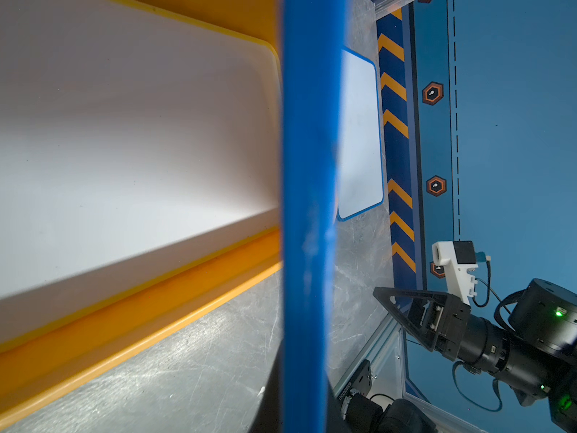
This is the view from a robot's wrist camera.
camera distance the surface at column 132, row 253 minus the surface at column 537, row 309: -5.9 centimetres
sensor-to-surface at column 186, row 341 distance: 25.4 centimetres
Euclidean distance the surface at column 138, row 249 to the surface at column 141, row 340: 7.5 centimetres
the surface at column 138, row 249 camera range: 21.0 centimetres
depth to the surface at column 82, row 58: 18.1 centimetres
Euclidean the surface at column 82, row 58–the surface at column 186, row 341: 24.2 centimetres
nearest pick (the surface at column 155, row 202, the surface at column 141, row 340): the surface at column 141, row 340
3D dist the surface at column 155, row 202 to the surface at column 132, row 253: 4.3 centimetres
